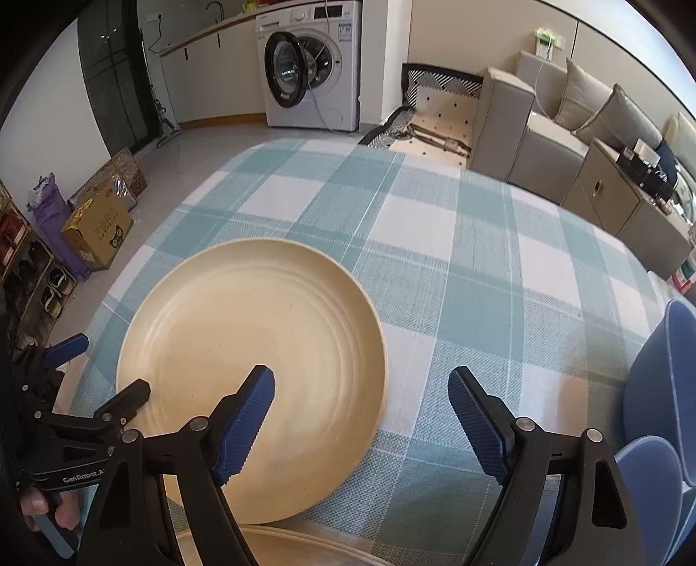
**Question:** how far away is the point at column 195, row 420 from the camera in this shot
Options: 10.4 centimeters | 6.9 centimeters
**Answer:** 6.9 centimeters

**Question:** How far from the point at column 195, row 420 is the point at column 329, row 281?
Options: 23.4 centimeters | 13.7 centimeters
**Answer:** 13.7 centimeters

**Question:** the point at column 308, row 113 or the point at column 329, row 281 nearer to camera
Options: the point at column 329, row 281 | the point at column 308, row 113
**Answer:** the point at column 329, row 281

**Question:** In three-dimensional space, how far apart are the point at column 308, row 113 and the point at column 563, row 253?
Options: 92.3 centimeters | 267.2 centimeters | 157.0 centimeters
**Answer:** 157.0 centimeters

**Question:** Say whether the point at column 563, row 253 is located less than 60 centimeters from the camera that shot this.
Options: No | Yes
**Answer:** Yes

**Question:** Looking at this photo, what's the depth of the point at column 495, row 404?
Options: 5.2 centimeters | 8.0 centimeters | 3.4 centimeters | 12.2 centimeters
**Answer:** 8.0 centimeters

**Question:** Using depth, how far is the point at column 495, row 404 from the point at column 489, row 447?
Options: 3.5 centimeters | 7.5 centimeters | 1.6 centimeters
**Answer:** 1.6 centimeters

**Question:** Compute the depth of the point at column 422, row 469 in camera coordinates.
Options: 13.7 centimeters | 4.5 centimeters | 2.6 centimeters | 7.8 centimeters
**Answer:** 13.7 centimeters

